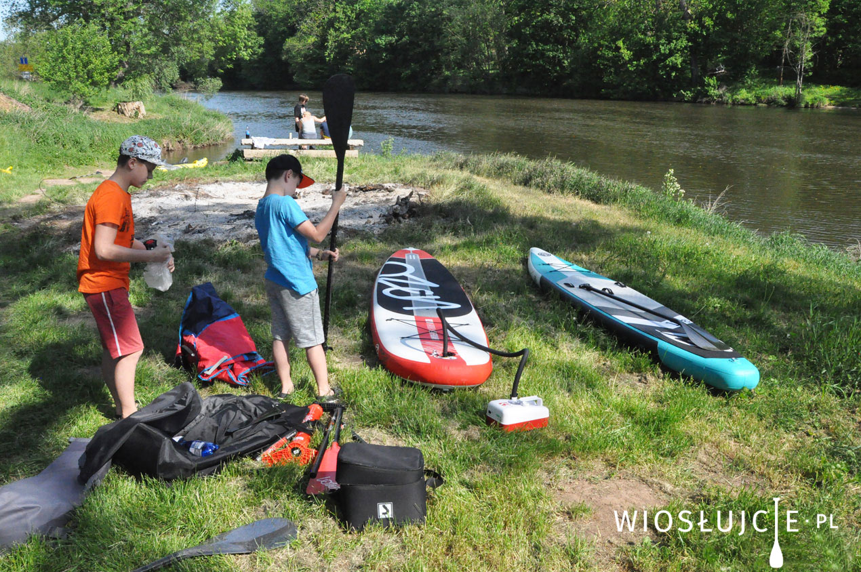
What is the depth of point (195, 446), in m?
2.834
